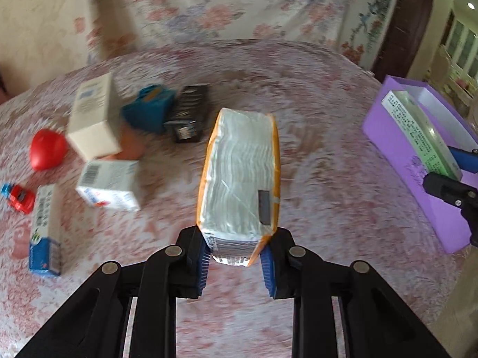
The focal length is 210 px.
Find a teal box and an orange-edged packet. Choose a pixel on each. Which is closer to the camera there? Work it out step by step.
Teal box: at (148, 108), depth: about 26.2 cm
Orange-edged packet: at (240, 173), depth: about 6.8 cm
Depths: 6.8 < 26.2
Closer to the camera: orange-edged packet
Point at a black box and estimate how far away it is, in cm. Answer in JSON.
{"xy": [190, 114], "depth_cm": 26.1}
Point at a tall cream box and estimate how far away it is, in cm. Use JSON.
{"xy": [93, 117], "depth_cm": 18.4}
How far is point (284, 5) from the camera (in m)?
0.731
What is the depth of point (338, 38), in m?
0.980
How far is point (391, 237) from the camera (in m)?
0.202
